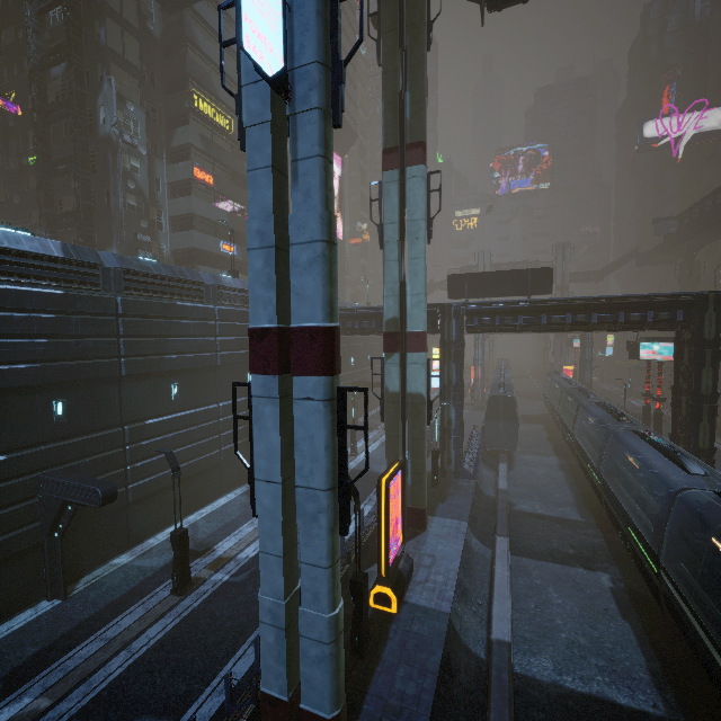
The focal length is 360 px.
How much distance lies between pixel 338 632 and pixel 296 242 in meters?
8.93

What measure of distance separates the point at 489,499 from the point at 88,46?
144 feet

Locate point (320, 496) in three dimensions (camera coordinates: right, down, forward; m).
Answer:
(-0.89, 3.02, 8.02)

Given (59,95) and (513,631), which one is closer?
(513,631)

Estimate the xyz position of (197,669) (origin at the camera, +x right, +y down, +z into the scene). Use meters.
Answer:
(-4.92, 9.35, 10.90)

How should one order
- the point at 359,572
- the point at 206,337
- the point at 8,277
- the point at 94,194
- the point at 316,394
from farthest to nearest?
the point at 94,194 → the point at 206,337 → the point at 8,277 → the point at 359,572 → the point at 316,394

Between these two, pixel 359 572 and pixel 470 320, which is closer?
pixel 359 572

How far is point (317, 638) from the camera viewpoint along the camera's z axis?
8297mm

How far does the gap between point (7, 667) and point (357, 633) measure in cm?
1078

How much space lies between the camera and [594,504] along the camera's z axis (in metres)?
23.5

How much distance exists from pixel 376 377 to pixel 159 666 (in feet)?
132

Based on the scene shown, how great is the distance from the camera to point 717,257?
70.0m

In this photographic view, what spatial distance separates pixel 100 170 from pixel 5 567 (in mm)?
27114

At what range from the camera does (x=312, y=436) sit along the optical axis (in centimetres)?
799

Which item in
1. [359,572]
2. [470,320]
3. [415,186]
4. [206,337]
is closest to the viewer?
[359,572]

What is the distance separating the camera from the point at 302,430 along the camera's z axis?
8078mm

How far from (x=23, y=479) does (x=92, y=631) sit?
5936 millimetres

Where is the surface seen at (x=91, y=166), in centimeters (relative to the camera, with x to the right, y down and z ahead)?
(-2082, -1506, 2794)

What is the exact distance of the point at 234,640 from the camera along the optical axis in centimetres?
1193

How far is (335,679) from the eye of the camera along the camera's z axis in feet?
27.4

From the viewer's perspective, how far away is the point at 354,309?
28109 millimetres

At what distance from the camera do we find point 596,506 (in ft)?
76.0

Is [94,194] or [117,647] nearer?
[117,647]
